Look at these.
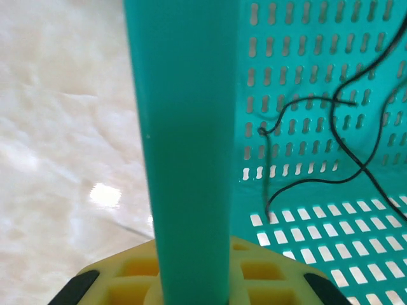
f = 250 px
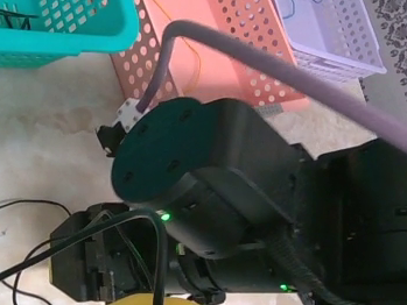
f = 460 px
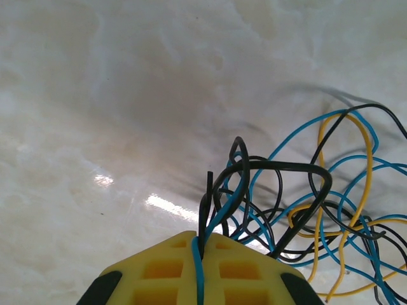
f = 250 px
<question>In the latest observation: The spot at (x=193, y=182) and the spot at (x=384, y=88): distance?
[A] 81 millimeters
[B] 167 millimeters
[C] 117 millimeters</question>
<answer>[C] 117 millimeters</answer>
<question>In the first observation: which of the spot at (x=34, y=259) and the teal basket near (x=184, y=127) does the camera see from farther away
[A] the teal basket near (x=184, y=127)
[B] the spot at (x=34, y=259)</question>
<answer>[B] the spot at (x=34, y=259)</answer>
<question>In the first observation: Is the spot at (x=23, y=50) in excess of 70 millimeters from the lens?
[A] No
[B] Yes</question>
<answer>[B] Yes</answer>
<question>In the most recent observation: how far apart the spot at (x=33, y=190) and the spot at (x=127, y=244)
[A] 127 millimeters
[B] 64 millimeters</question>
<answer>[B] 64 millimeters</answer>
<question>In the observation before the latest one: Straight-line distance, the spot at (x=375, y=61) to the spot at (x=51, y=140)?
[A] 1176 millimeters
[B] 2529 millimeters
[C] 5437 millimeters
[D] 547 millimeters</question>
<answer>[D] 547 millimeters</answer>
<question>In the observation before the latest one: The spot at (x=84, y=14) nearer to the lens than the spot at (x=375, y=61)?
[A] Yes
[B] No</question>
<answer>[A] Yes</answer>
